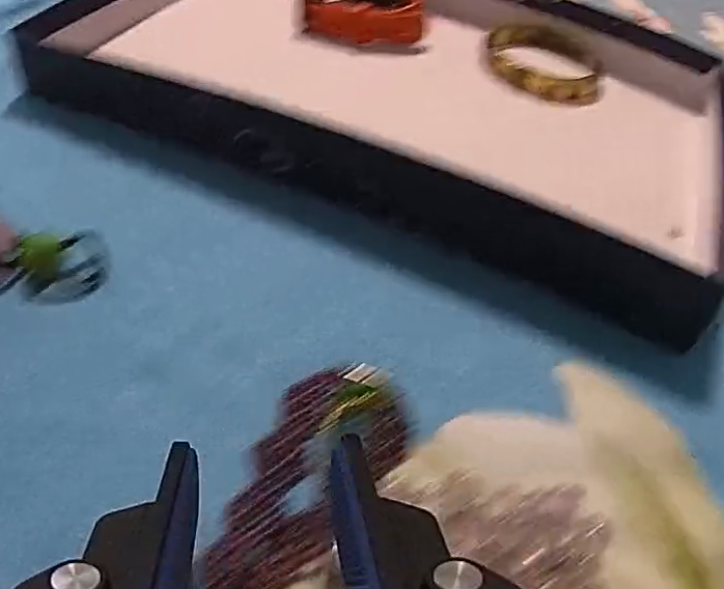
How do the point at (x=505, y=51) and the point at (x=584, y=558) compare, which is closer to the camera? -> the point at (x=584, y=558)
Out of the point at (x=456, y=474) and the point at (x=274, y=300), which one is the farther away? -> the point at (x=274, y=300)
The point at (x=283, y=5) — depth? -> 32.6cm
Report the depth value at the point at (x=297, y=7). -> 32.5cm
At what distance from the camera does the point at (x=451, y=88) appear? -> 27.5cm
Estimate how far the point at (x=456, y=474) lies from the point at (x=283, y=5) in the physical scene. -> 27.6cm
